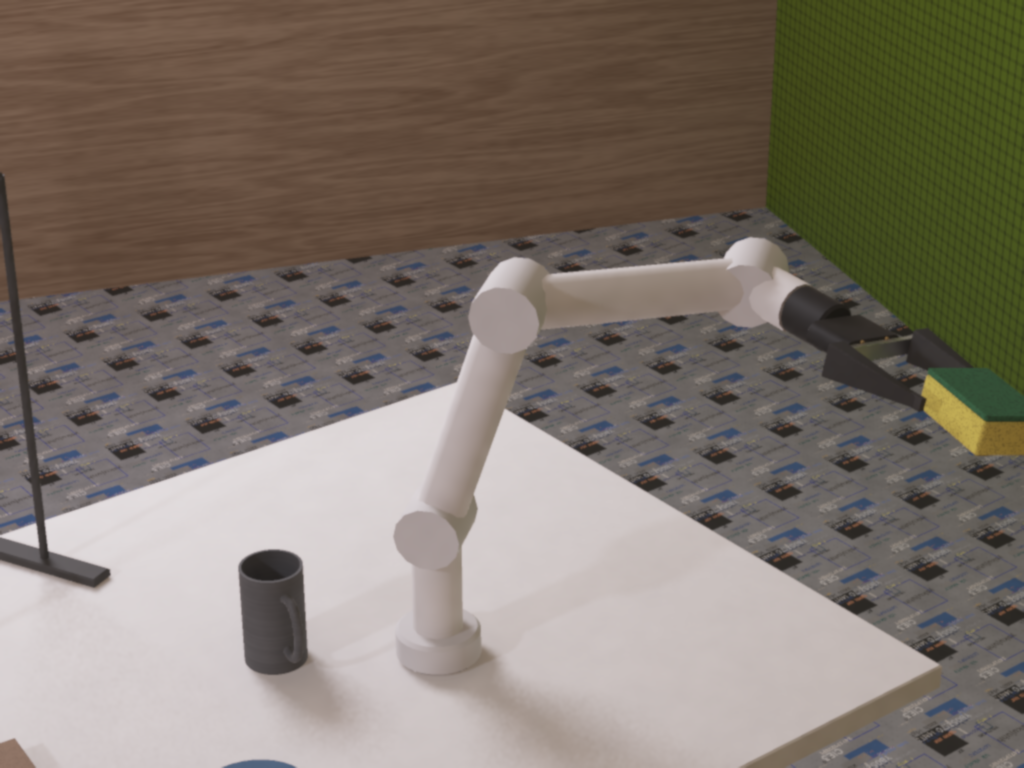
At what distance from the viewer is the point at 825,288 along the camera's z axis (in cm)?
538.2

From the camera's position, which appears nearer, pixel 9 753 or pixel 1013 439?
pixel 1013 439

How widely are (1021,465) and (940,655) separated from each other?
2.649 ft

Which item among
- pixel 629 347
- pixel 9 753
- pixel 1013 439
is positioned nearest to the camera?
pixel 1013 439

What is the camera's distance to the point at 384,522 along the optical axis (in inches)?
95.14

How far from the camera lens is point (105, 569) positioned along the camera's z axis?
2.300 meters

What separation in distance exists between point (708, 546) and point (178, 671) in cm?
62.6

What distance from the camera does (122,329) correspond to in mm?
5159

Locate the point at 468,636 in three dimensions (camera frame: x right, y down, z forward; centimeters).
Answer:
(-4.5, 26.2, 213.5)

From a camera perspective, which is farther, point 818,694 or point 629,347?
point 629,347

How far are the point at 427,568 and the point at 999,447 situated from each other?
23.21 inches

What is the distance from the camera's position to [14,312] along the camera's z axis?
7.168 ft

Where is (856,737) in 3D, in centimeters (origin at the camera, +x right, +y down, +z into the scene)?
(60.5, 62.1, 361.4)

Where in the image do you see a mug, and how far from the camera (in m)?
(273,611), 2.100 m

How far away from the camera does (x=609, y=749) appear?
6.621ft

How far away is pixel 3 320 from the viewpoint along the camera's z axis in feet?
17.090

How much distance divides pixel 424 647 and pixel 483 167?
3.563m

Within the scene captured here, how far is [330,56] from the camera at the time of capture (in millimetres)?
5310
